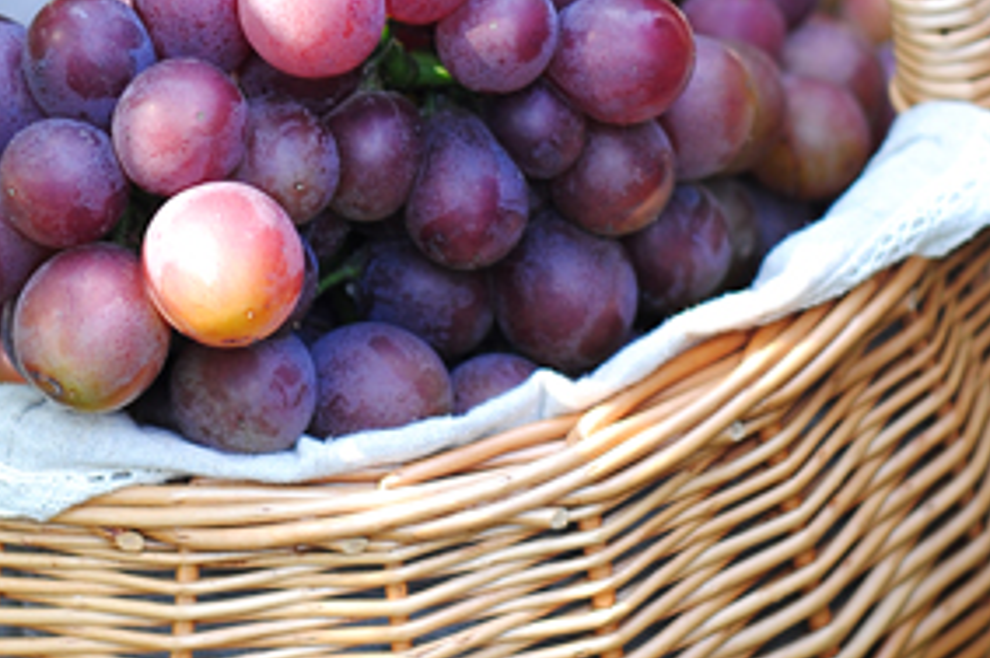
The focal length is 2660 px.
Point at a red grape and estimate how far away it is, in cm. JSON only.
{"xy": [222, 264], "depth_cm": 39.7}
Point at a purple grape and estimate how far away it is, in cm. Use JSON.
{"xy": [467, 194], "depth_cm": 42.8}
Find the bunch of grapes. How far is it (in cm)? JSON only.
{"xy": [386, 124], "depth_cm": 42.9}
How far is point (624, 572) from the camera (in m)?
0.409
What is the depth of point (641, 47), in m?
0.427
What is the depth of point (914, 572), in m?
0.438
